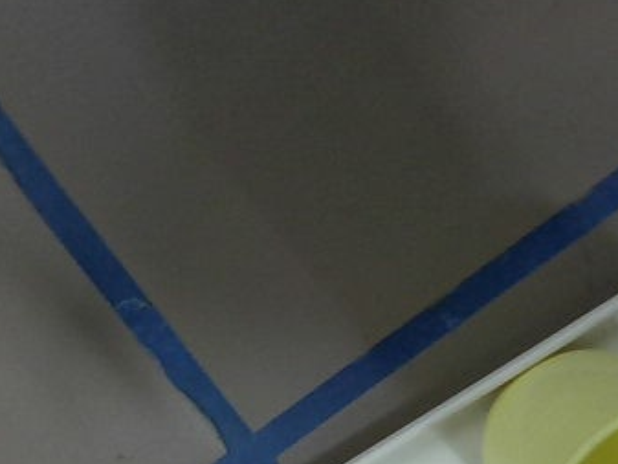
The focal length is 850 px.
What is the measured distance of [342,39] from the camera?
0.793 feet

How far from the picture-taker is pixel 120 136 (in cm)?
24.1

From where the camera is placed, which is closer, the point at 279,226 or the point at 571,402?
the point at 571,402

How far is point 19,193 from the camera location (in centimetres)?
24.1

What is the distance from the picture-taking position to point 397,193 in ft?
0.802

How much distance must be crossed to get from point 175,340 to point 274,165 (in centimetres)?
5.8

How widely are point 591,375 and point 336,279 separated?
76 mm

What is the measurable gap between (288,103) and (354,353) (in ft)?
0.242

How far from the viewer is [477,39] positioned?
243 mm

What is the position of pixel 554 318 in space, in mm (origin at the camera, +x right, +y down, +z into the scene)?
(72, 25, 248)

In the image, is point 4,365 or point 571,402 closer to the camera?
point 571,402

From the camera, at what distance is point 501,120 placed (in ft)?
0.801

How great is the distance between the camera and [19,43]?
0.239m

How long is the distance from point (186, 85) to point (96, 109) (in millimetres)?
26

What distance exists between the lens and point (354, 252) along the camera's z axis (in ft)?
0.804

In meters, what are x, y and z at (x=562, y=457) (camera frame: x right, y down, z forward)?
(0.051, 0.045, 0.168)

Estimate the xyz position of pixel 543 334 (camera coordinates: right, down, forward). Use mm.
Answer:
(69, 30, 248)

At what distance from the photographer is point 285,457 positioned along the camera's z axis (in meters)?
0.248

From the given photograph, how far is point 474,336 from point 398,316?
2.3 centimetres

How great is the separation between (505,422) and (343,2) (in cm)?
12.2

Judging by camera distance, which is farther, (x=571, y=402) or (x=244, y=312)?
(x=244, y=312)
